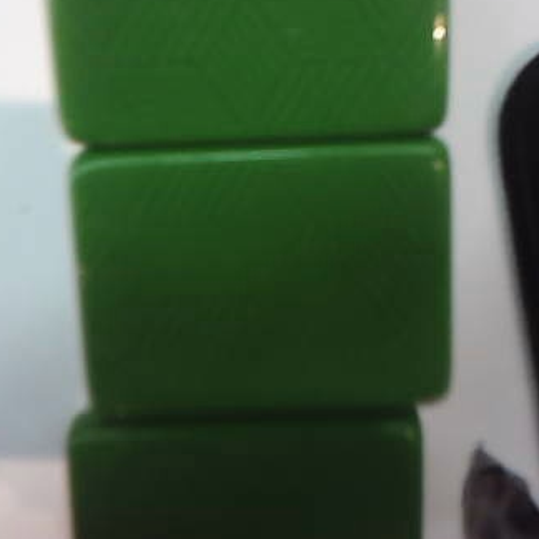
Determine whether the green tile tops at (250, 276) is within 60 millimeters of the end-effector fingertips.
Yes
